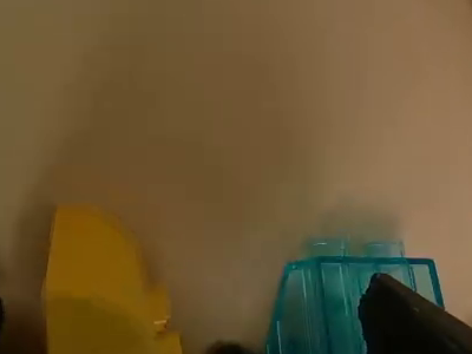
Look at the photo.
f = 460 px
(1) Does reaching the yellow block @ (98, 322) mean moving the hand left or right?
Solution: left
